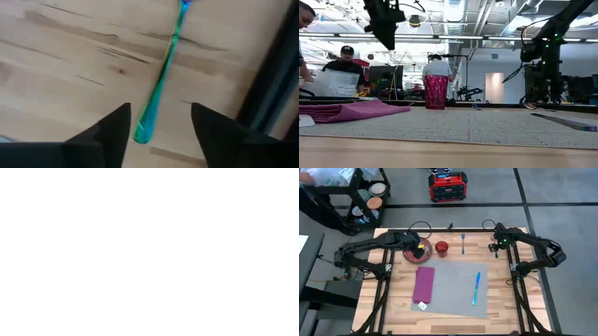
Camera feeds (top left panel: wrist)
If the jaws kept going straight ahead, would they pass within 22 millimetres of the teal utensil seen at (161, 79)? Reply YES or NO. YES.
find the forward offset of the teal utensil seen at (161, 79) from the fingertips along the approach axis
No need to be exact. Approximately 4 centimetres.
